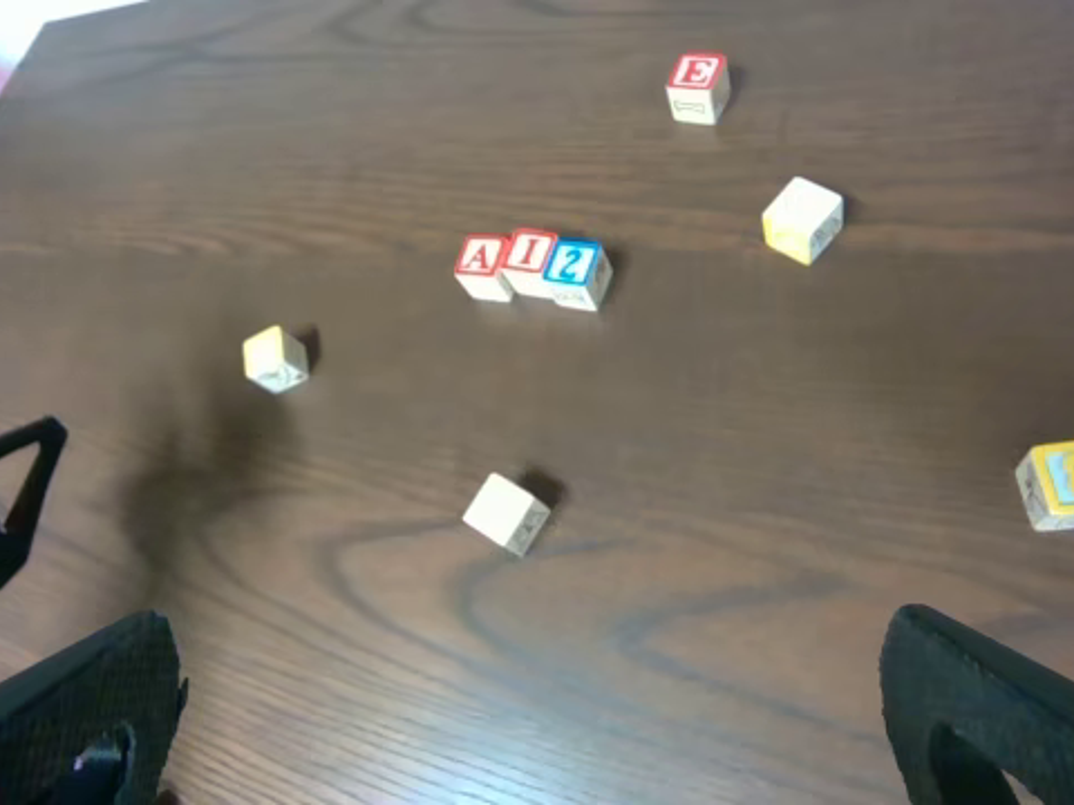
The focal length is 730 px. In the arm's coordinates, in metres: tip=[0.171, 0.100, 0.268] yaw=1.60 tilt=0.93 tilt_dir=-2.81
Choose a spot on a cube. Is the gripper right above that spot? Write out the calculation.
Cube: pixel (509, 515)
Spot straight below the gripper: (750, 724)
Gap right in the picture ≈ -0.106 m
Gap up in the picture ≈ 0.100 m
Picture right, in the arm's axes = (cos(yaw), sin(yaw)) = (cos(1.60), sin(1.60)) = (-0.029, 1.000)
Picture up, in the arm's axes = (-sin(yaw), cos(yaw)) = (-1.000, -0.029)
Move = gap right × picture right + gap up × picture up = -0.106 × (-0.029, 1.000) + 0.100 × (-1.000, -0.029) = (-0.097, -0.109) m
Goal = tip + move = (0.171, 0.100) + (-0.097, -0.109) = (0.074, -0.009) m
Length of the move = √((-0.097)² + (-0.109)²) = 0.146 m
Lined up (within 0.02 m)? 0.146 ≥ 0.02, so no
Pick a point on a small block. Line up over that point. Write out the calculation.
Small block: pixel (274, 354)
Spot straight below the gripper: (750, 724)
Gap right in the picture ≈ -0.277 m
Gap up in the picture ≈ 0.227 m
Picture right, in the arm's axes = (cos(yaw), sin(yaw)) = (cos(1.60), sin(1.60)) = (-0.029, 1.000)
Picture up, in the arm's axes = (-sin(yaw), cos(yaw)) = (-1.000, -0.029)
Move = gap right × picture right + gap up × picture up = -0.277 × (-0.029, 1.000) + 0.227 × (-1.000, -0.029) = (-0.219, -0.284) m
Goal = tip + move = (0.171, 0.100) + (-0.219, -0.284) = (-0.048, -0.184) m
Length of the move = √((-0.219)² + (-0.284)²) = 0.359 m
Lined up to begin with (within 0.02 m)? 0.359 ≥ 0.02, so no
